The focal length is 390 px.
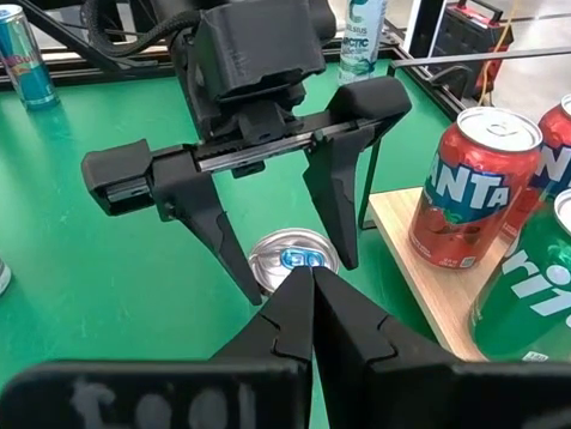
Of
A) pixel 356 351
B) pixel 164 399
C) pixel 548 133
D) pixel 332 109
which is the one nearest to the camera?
pixel 164 399

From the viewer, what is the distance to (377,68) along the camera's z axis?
712mm

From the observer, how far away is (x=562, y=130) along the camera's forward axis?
284 mm

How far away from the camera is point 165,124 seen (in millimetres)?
564

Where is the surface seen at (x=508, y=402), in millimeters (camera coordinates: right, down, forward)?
(20, 17, 35)

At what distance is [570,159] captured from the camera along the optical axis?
28.4cm

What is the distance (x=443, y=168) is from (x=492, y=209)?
0.044 m

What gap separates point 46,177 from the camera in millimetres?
471

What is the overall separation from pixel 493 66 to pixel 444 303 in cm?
236.9

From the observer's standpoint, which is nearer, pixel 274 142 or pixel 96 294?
pixel 274 142

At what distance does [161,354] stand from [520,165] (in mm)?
301

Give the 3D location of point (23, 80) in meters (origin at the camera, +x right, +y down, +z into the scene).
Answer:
(-0.378, -0.192, 0.543)

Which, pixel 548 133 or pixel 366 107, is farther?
pixel 548 133

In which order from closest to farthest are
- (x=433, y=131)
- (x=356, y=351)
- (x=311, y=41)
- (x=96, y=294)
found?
(x=356, y=351) → (x=311, y=41) → (x=96, y=294) → (x=433, y=131)

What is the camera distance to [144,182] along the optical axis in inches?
7.84

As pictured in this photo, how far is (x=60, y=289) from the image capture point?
0.358 m

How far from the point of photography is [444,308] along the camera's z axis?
0.306m

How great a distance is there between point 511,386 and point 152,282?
1.207ft

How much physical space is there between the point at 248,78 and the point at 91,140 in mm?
453

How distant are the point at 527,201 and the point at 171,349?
0.318 metres

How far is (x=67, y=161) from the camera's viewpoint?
496 mm

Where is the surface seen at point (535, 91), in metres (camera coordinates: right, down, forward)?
(1.582, -0.777, 2.482)

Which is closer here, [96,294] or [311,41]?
[311,41]
